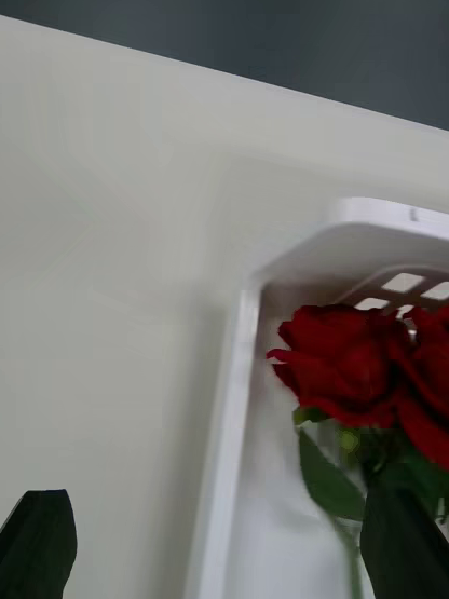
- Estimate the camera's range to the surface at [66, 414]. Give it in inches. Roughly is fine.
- Close to 11 in.
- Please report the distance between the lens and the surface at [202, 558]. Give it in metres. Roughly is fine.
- The depth is 0.23 m.
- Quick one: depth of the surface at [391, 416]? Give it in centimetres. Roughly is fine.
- Estimated at 23 cm.
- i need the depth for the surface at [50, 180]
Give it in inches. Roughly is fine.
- Maybe 12 in.
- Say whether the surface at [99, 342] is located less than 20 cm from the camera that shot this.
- No
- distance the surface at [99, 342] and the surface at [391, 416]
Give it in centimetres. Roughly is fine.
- About 19 cm.
